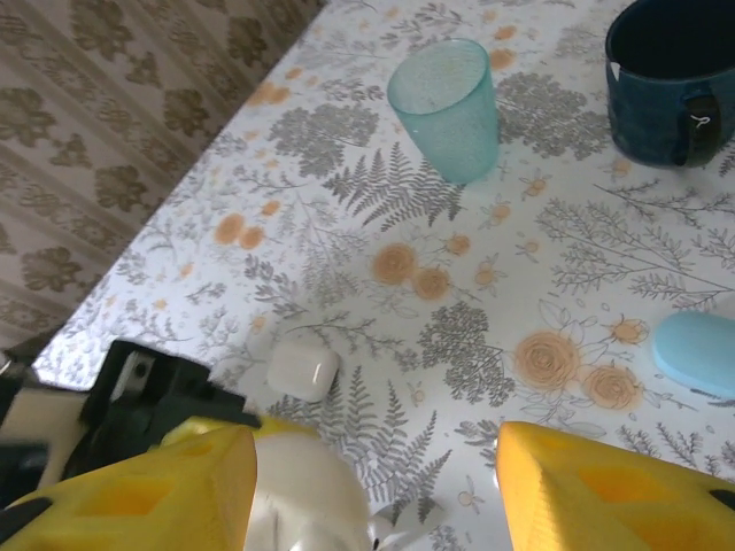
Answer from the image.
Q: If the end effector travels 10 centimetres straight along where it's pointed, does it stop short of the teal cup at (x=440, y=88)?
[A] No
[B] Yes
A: B
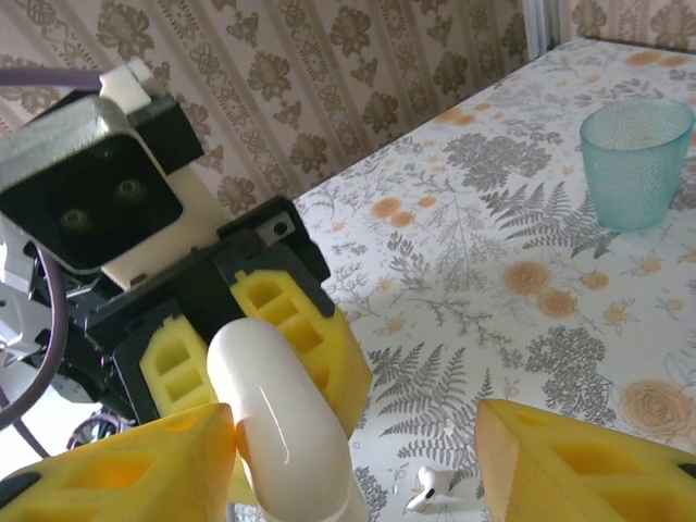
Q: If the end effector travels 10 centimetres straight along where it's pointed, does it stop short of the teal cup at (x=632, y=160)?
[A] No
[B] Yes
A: B
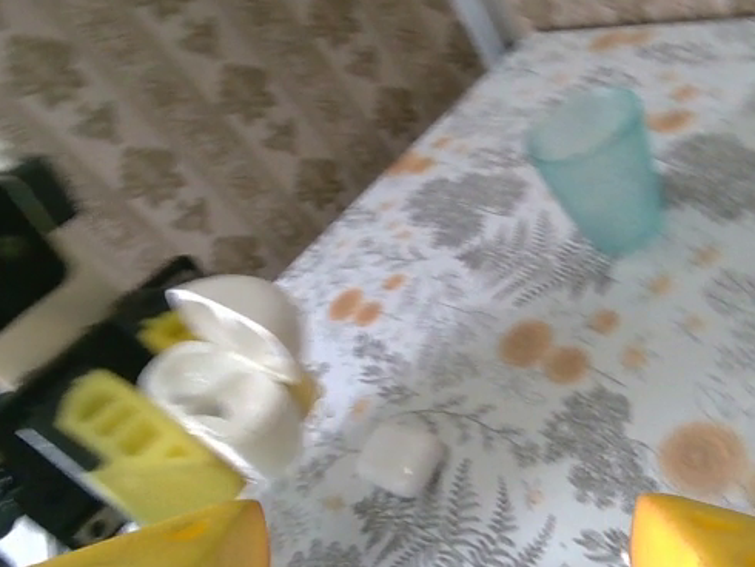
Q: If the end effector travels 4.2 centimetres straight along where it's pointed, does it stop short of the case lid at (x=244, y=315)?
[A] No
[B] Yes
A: B
